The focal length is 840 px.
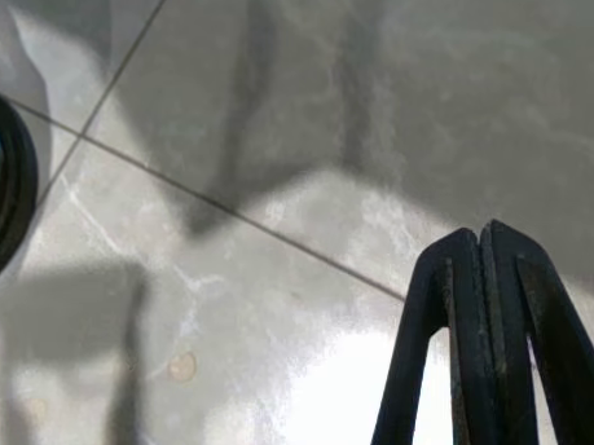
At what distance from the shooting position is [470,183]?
0.67m

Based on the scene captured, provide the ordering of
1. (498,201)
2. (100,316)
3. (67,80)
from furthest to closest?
(67,80) → (100,316) → (498,201)

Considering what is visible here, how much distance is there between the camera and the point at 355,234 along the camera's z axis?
2.241ft

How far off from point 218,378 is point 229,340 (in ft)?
0.10

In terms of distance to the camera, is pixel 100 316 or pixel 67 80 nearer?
pixel 100 316

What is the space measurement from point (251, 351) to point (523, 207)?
246mm

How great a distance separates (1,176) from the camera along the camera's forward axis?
73.8 centimetres

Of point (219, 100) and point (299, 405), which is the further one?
point (219, 100)

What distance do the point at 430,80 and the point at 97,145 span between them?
0.951 feet

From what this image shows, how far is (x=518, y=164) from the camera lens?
667 mm

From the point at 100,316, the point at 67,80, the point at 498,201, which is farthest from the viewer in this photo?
the point at 67,80

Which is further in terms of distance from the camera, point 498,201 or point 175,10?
point 175,10

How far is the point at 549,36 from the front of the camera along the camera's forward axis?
0.69 meters

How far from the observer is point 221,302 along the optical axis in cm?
69.4

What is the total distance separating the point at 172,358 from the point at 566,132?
369mm

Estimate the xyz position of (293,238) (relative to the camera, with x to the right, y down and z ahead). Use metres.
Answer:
(0.000, 0.014, 0.694)

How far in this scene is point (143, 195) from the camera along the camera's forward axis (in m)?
0.73

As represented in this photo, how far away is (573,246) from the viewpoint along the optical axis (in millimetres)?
634

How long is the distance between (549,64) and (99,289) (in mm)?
418

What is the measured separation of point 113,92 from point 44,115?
0.06 meters

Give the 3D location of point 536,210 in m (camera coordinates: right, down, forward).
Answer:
(0.193, -0.010, 0.651)

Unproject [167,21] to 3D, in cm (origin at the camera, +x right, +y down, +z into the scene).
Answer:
(-10.9, -17.4, 76.8)

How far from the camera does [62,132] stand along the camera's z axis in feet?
2.50
